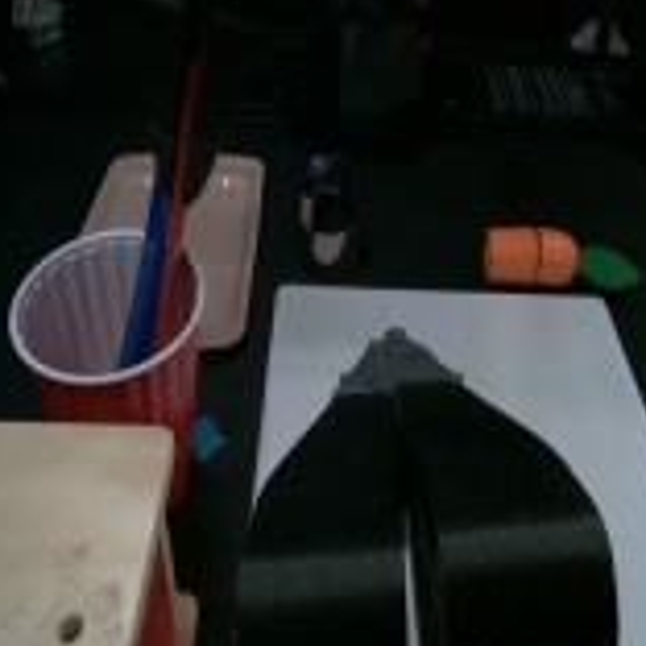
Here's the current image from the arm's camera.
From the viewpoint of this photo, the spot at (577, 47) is 769 mm away.
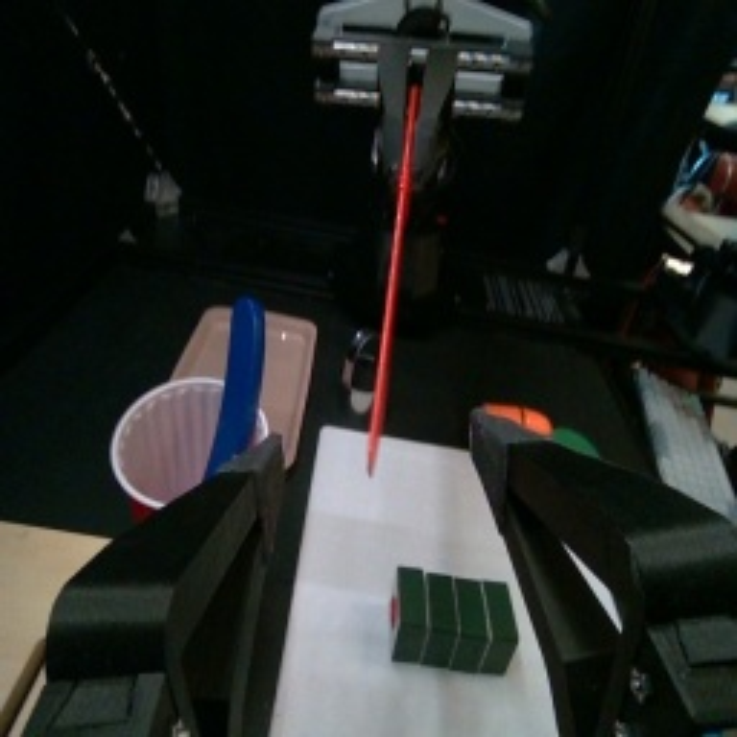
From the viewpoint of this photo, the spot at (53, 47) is 530 mm away.
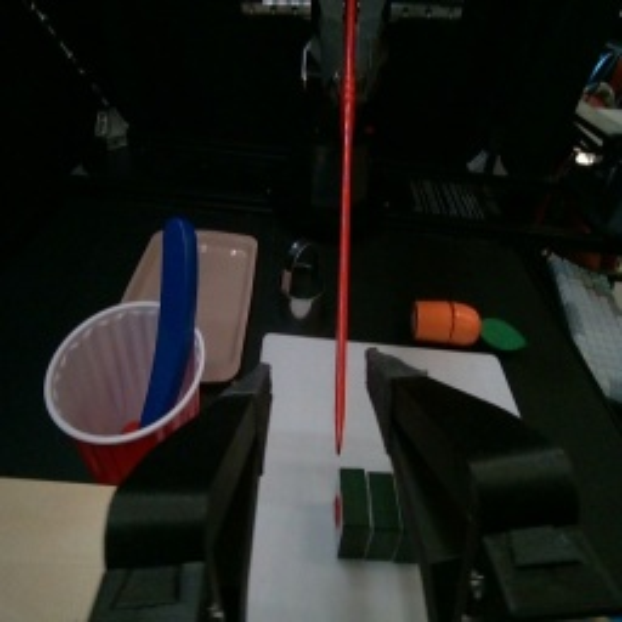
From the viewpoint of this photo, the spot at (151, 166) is 672 mm away.
